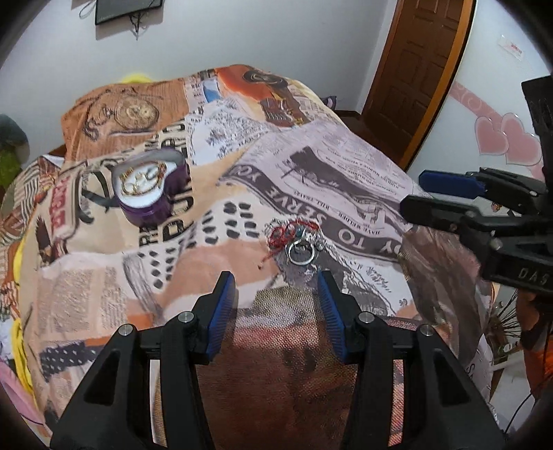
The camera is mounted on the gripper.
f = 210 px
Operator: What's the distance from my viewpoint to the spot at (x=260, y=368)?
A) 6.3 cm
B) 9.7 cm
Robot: B)
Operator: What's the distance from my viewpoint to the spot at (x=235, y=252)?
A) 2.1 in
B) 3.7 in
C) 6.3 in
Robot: C)
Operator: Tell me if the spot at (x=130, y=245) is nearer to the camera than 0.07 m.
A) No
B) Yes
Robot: A)
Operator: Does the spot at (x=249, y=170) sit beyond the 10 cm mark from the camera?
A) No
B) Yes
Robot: B)
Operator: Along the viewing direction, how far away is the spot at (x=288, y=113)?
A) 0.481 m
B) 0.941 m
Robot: A)
